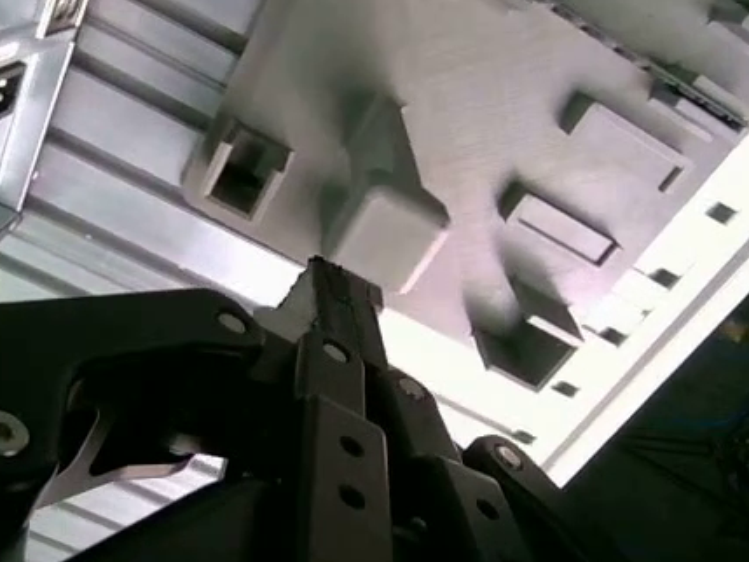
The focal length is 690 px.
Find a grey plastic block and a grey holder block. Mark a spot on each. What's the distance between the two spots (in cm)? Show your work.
Grey plastic block: at (608, 135), depth ≈ 30.6 cm
Grey holder block: at (535, 351), depth ≈ 35.8 cm
Offset in the image plane ≈ 9.8 cm
Depth offset = 35.8 − 30.6 = 5.2 cm
Straight-line distance = √(offset in the image plane² + depth offset²) = √(9.8² + 5.2²) = 11.1 cm
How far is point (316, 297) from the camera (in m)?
0.154
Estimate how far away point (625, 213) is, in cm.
33.3
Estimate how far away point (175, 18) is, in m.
0.311
